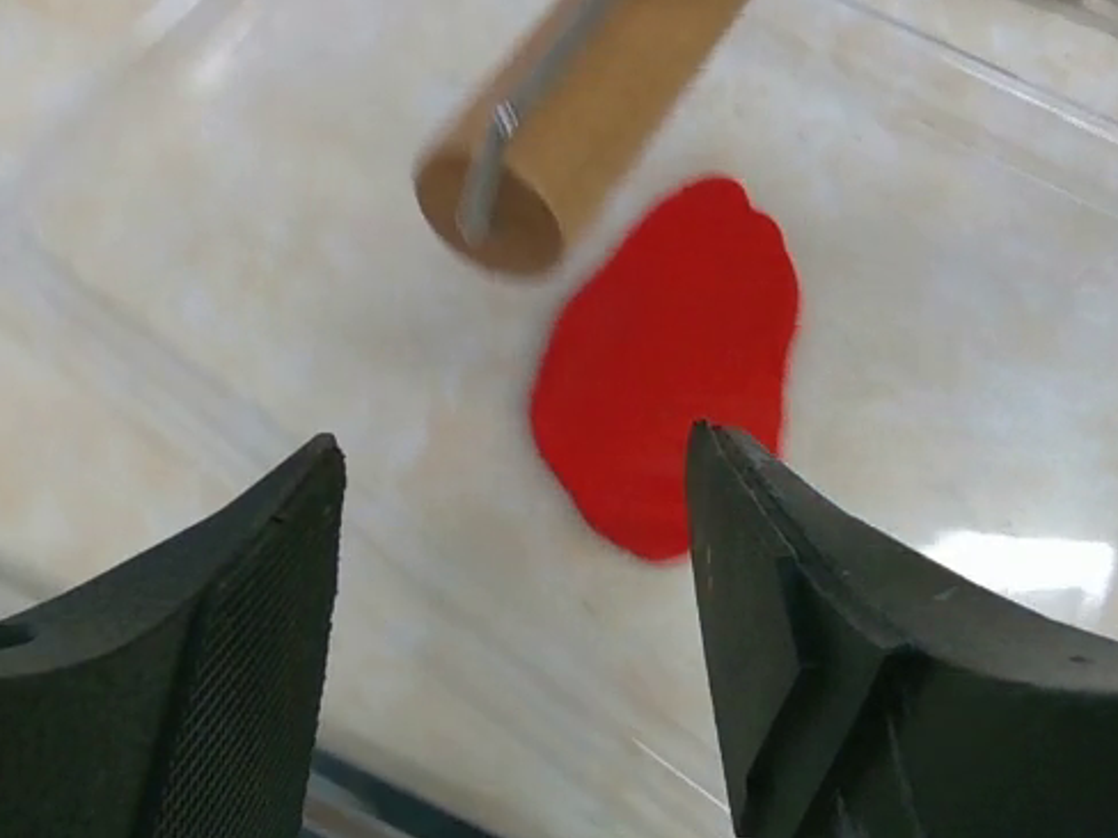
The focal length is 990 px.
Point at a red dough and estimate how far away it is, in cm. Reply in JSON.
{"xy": [665, 358], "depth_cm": 30.5}
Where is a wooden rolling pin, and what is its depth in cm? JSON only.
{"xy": [537, 147], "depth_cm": 15.5}
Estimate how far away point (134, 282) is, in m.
0.332
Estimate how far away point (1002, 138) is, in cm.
33.2
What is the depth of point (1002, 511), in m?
0.281
